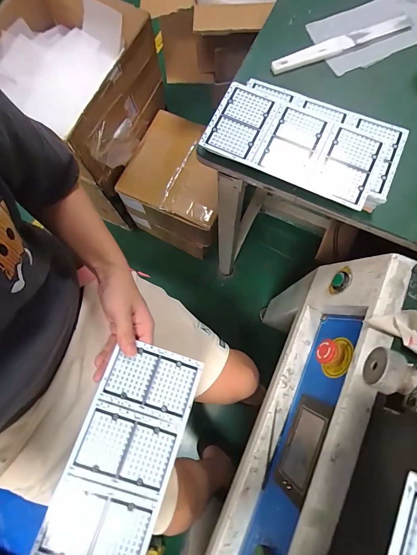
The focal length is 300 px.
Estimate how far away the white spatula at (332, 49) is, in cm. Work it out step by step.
Endpoints: (271, 67), (410, 22)
True span ≈ 24.2 cm
Span in pixels = √((410 - 271)² + (67 - 22)²) = 146 px
Distance from the camera = focal length × true span / span in pixels = 300 × 24.2 / 146 = 49.7 cm
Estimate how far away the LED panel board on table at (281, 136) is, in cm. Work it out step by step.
Endpoints: (215, 111), (370, 174)
True span ≈ 23.9 cm
Span in pixels = √((370 - 215)² + (174 - 111)²) = 167 px
Distance from the camera = focal length × true span / span in pixels = 300 × 23.9 / 167 = 42.9 cm
